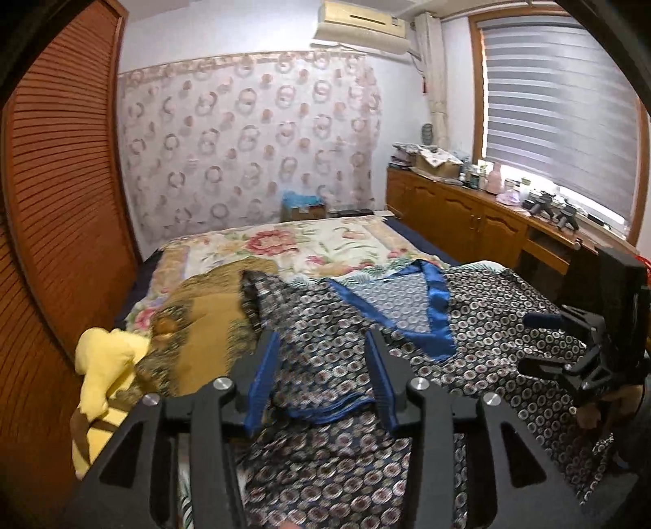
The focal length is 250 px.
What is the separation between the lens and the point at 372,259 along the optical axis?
1131mm

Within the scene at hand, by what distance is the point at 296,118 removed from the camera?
5.932ft

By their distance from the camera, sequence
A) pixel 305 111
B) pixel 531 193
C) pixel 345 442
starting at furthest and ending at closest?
1. pixel 305 111
2. pixel 531 193
3. pixel 345 442

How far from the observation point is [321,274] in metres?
1.001

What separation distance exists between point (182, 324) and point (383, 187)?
242.6 cm

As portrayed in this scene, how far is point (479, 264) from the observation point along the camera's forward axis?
52.0 cm

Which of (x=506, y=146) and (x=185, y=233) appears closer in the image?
(x=506, y=146)

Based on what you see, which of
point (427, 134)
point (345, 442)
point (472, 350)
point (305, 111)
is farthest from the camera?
point (427, 134)

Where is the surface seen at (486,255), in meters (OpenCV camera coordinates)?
(1.055, -0.093, 1.375)

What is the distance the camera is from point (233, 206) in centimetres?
198.9

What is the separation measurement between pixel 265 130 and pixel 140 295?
1615 mm

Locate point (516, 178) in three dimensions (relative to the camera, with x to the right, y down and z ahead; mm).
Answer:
(1368, -645, 1294)

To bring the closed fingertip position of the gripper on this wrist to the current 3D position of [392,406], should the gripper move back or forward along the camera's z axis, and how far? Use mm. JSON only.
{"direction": "back", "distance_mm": 63}

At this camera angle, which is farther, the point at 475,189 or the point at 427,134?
the point at 427,134

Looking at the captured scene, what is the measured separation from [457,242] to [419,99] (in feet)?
5.268

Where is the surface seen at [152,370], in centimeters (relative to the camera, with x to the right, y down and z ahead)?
(-18.5, 10.9, 20.7)

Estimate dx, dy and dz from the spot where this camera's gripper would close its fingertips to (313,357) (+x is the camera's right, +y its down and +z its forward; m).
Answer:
(-0.014, 0.076, 0.169)

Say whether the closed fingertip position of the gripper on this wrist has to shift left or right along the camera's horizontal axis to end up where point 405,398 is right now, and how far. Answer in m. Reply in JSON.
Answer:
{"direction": "right", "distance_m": 0.026}

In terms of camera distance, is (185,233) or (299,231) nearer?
(299,231)

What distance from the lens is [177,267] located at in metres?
0.995

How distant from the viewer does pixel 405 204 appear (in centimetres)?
216.2

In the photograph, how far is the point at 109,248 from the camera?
0.761 m

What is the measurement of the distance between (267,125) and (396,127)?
123.7 cm

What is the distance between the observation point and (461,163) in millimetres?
1687

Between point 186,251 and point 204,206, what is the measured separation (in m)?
0.931

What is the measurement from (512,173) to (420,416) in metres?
1.986

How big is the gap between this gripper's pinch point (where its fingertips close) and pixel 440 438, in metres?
0.087
